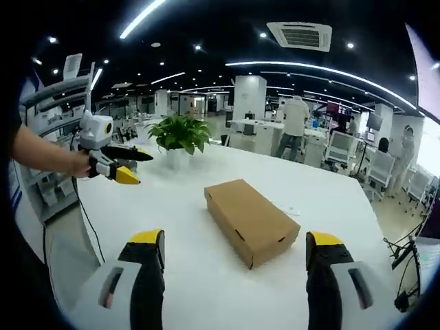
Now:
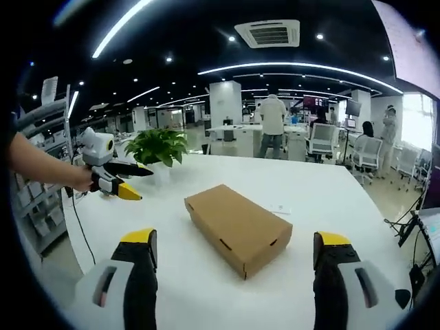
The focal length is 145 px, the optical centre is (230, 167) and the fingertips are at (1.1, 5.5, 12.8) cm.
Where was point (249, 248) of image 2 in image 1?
[260, 241]
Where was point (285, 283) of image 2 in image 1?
[284, 278]
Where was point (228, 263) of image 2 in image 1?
[237, 253]
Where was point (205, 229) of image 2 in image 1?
[222, 219]
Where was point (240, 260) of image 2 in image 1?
[251, 251]
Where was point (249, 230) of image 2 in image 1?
[262, 225]
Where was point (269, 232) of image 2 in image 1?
[279, 229]
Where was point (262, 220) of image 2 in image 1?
[273, 217]
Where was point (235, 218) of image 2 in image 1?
[251, 213]
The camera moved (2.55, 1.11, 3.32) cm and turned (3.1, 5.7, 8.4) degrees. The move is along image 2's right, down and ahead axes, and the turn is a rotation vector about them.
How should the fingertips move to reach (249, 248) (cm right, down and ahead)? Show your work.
Same point in image 1: (260, 241)
Lens distortion: too large to triangulate
Estimated depth ≈ 25.6 cm
Right of the camera ≈ 3.6 cm
Down from the camera ≈ 16.0 cm
Offset = (right, down, depth) - fingertips = (3.6, 16.0, 25.6) - (1.1, 5.5, 12.8) = (2.5, 10.5, 12.8) cm
Would closing now pinch that exact spot? no
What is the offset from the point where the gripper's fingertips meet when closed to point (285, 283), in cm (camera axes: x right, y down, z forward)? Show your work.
Same point in image 1: (284, 278)
Lens distortion: too large to triangulate
Estimated depth ≈ 23.6 cm
Right of the camera ≈ 12.6 cm
Down from the camera ≈ 26.7 cm
Offset = (right, down, depth) - fingertips = (12.6, 26.7, 23.6) - (1.1, 5.5, 12.8) = (11.5, 21.2, 10.8) cm
Would closing now pinch that exact spot? no
